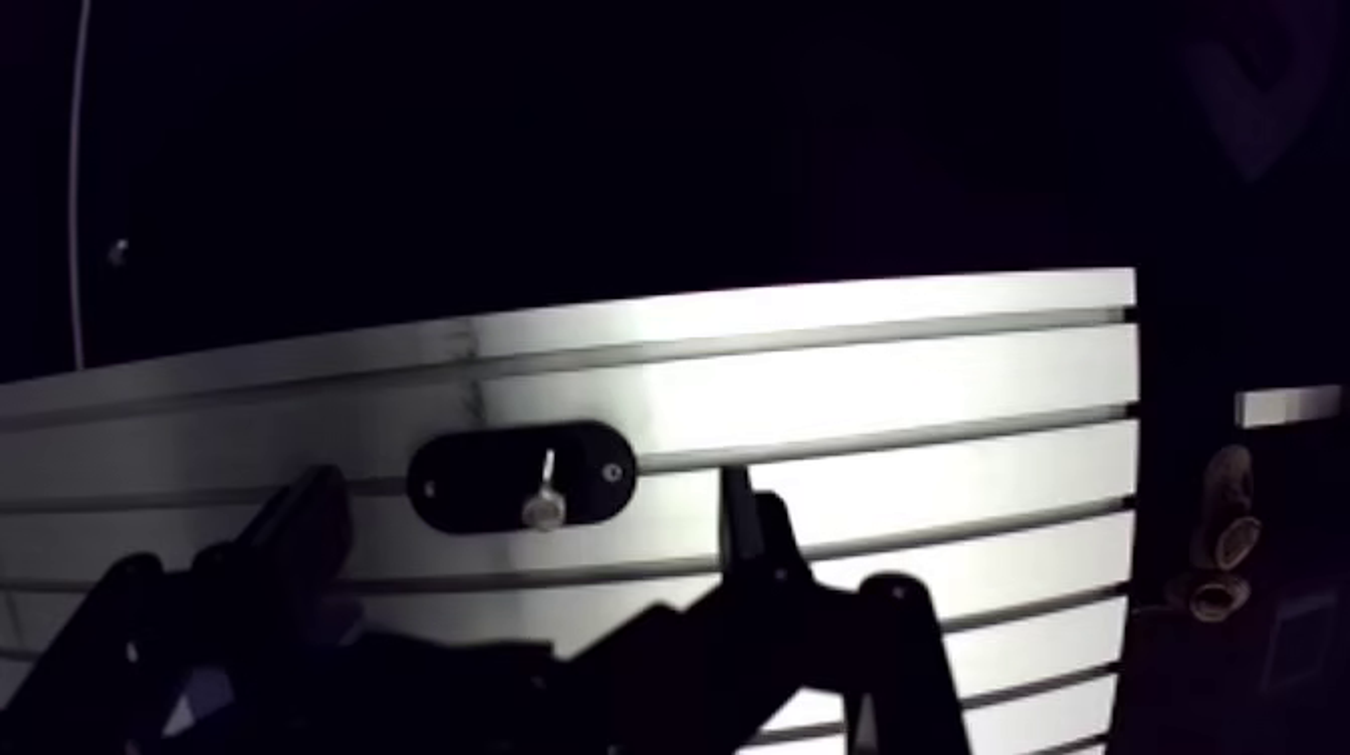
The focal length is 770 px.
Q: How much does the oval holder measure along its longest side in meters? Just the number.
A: 0.106
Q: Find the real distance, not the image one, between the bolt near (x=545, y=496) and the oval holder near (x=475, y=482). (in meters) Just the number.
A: 0.052
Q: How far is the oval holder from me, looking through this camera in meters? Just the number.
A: 0.329
